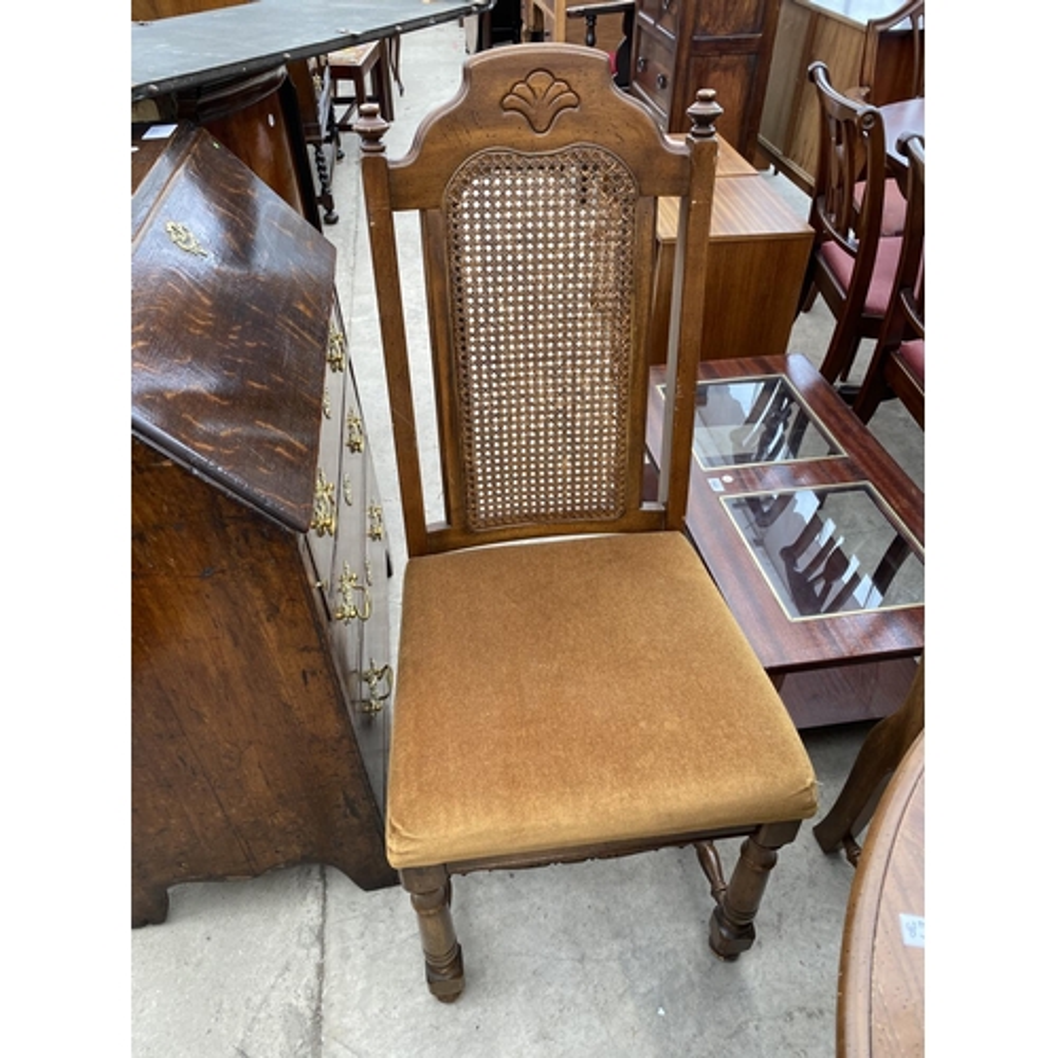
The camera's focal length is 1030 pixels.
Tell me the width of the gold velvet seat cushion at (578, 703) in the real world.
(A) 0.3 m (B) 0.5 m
B
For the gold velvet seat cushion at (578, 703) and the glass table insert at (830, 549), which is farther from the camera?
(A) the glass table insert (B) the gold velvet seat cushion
A
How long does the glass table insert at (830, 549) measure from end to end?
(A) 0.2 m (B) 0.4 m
B
